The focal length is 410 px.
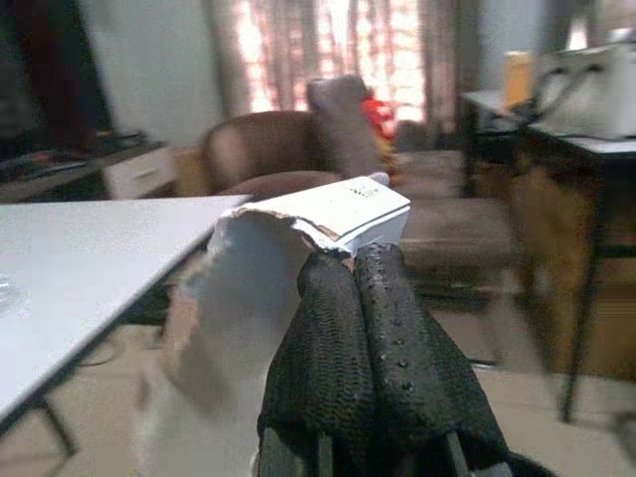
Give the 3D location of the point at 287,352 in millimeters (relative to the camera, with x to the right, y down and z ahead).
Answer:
(-5, 18, 63)

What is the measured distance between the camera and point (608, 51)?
2.602 ft

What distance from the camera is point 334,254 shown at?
0.320 feet

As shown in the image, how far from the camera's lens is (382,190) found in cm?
14.5

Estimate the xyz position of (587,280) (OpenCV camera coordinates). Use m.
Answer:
(0.580, 0.096, 0.880)

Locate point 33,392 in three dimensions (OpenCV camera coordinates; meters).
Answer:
(-0.243, 0.131, 0.339)

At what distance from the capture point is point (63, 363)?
0.368 meters

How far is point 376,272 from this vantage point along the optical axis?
83 mm

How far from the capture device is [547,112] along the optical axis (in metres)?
0.989

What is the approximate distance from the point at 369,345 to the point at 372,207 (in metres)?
0.070

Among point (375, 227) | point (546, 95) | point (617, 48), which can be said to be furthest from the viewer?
point (546, 95)

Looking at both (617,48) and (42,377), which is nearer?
(42,377)

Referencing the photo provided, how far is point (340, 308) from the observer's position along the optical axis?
68mm

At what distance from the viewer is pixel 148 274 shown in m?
0.513

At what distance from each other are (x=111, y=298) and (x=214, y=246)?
40.9 centimetres

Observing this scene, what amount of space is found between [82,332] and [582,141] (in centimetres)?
95.8

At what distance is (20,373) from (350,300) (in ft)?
1.325

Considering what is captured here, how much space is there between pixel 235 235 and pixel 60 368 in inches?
13.68

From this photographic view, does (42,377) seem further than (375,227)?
Yes

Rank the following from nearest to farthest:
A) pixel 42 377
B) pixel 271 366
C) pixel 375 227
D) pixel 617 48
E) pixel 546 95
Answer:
1. pixel 271 366
2. pixel 375 227
3. pixel 42 377
4. pixel 617 48
5. pixel 546 95

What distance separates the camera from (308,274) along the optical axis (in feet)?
0.284

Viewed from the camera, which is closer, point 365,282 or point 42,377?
point 365,282

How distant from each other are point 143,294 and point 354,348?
473 millimetres
